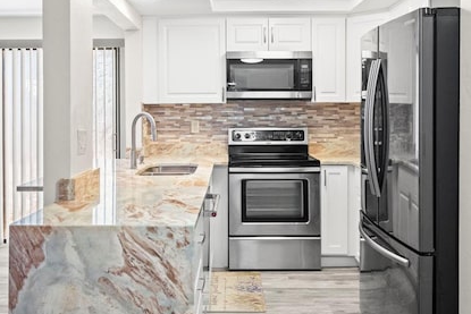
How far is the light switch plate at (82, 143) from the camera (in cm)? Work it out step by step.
Edge pixels: (82, 129), (82, 155)
Real size ≈ 13.3 cm
Size in pixels = 155 - 129 = 26 px
Focal length ≈ 500 px
Depth = focal length · real size / size in pixels = 500 · 13.3 / 26 = 255.8 cm
